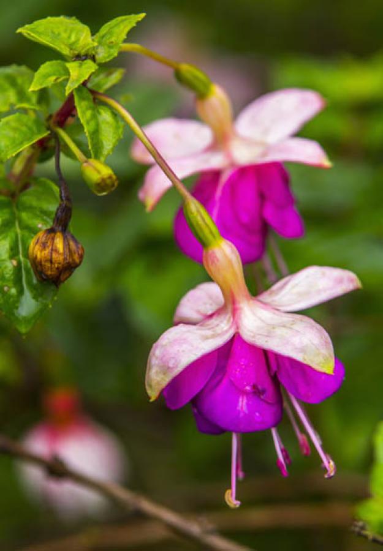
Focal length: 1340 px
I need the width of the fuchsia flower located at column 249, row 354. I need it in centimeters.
roughly 5 centimeters

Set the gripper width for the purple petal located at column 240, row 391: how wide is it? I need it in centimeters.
roughly 2 centimeters

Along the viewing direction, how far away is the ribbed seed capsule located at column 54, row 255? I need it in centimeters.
roughly 31 centimeters

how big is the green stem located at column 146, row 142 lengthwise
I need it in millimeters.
roughly 35 millimeters

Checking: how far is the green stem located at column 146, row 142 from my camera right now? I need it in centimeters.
roughly 31 centimeters

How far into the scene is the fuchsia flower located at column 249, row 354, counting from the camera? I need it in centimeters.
roughly 32 centimeters

